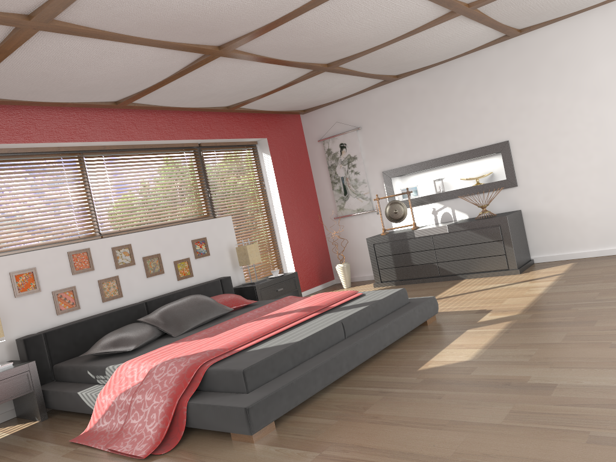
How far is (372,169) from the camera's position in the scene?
271 inches

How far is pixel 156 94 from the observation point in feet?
15.7

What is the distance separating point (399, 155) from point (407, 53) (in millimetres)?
1758

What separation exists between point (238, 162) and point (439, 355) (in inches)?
162

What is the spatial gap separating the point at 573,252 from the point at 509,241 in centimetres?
76

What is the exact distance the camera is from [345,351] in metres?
3.22

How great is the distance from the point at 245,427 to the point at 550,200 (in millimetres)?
4398

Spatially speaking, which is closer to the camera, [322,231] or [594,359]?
[594,359]

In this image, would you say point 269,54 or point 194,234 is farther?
point 194,234

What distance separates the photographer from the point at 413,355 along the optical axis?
136 inches

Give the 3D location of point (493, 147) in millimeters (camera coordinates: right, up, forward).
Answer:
(2053, 928, 5901)

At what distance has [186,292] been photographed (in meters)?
5.15

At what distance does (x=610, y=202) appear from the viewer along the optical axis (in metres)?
5.31

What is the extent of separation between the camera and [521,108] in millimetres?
5683

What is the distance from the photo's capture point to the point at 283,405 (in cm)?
274

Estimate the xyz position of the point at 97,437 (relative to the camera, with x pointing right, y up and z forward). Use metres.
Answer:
(-1.22, -1.19, 3.08)

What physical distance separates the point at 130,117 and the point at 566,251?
4700mm

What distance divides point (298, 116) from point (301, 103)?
1153mm

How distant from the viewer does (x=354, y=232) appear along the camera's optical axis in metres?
7.21

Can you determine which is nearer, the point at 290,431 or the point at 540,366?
the point at 290,431

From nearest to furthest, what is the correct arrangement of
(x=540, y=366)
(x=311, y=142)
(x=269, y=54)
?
1. (x=540, y=366)
2. (x=269, y=54)
3. (x=311, y=142)

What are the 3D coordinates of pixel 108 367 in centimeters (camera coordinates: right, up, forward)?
(-134, -92, 359)

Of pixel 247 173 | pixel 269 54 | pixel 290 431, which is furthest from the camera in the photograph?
pixel 247 173
